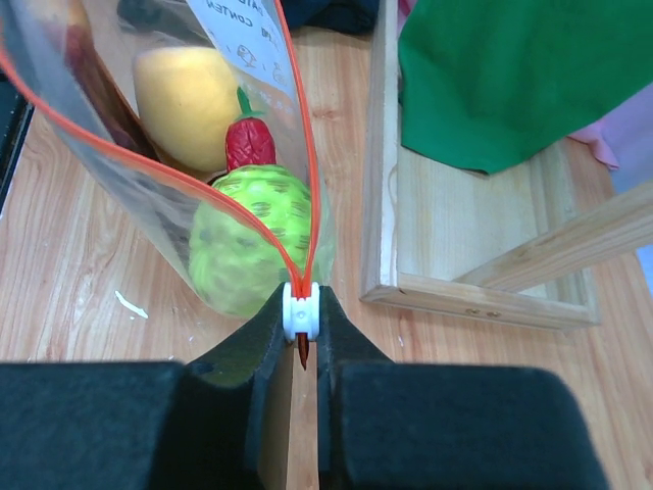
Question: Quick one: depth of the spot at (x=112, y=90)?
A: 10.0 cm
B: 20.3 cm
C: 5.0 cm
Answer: B

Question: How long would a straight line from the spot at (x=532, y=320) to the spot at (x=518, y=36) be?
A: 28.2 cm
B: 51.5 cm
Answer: A

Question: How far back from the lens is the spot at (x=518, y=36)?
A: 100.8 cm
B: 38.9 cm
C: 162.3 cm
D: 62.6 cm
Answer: B

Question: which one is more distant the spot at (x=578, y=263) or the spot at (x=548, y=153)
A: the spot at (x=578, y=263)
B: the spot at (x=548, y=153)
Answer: B

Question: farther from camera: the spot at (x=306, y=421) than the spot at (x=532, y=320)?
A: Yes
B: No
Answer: B

